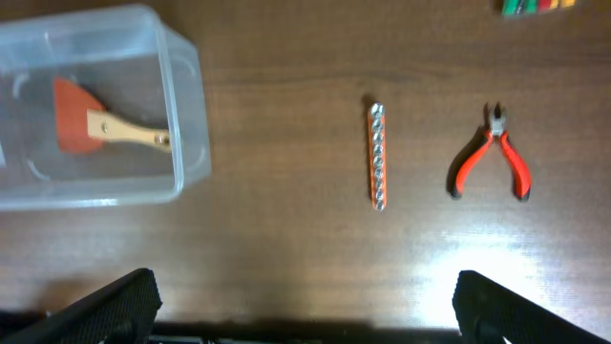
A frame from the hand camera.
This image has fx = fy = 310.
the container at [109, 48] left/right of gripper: left
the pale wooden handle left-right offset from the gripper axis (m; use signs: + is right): -0.251
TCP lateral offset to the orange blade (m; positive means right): -0.297
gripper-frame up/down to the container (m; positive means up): 0.051
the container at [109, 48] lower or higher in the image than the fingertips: higher
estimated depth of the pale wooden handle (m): 0.395
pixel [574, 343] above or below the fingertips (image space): below
